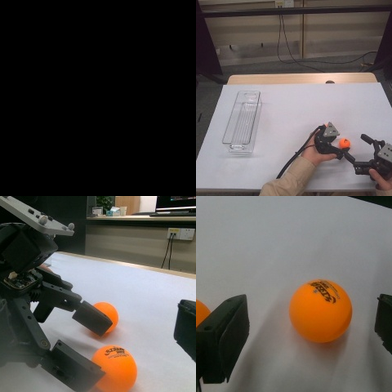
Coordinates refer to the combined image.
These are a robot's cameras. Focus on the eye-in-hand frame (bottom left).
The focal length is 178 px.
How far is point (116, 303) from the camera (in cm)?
30.2
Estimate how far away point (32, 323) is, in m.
0.127
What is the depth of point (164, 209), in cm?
149.2
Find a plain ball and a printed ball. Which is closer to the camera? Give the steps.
Plain ball: pixel (108, 313), depth: about 21.4 cm
Printed ball: pixel (114, 366), depth: about 13.6 cm
Comparison: 13.6 < 21.4
Answer: printed ball
